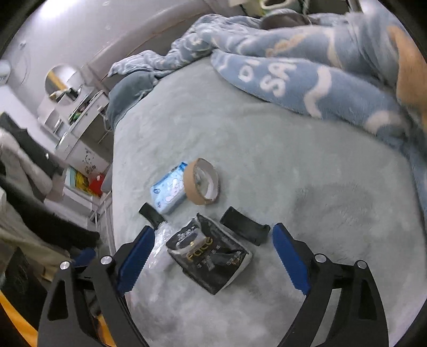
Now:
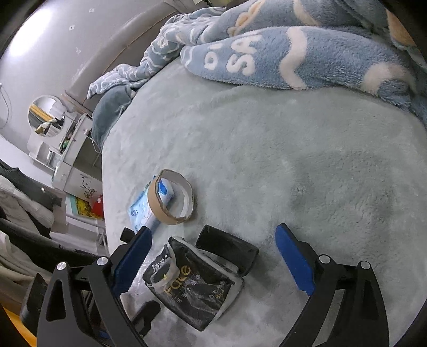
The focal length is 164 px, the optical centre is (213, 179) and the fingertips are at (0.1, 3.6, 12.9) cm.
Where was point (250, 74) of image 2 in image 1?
[279, 96]
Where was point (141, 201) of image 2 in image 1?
[165, 181]
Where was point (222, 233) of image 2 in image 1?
[244, 215]
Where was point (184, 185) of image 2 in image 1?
[212, 174]
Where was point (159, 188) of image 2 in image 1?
[195, 171]
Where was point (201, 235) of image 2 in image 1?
[225, 214]
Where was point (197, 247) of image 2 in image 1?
[220, 223]
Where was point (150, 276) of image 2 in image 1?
[176, 243]
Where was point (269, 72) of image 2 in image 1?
[296, 99]
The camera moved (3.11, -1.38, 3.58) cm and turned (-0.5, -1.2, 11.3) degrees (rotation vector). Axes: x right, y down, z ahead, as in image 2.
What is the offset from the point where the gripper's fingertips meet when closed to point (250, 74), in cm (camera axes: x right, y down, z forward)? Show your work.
Same point in image 1: (279, 96)
Lens distortion: too large to triangulate
Depth by eye ≈ 17.1 cm
Right of the camera ≈ 4.7 cm
Down from the camera ≈ -13.2 cm
Offset = (right, down, depth) - fingertips = (4.7, -13.2, 17.1) - (0.1, 3.6, 12.9) = (4.6, -16.8, 4.2) cm
Is that point where the fingertips would close? no
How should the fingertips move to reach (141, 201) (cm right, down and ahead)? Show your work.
Same point in image 1: (165, 181)
Lens distortion: too large to triangulate
Depth by eye ≈ 20.5 cm
Right of the camera ≈ -9.7 cm
Down from the camera ≈ 2.9 cm
Offset = (right, down, depth) - fingertips = (-9.7, 2.9, 20.5) - (0.1, 3.6, 12.9) = (-9.8, -0.7, 7.6) cm
Is that point where the fingertips would close? no
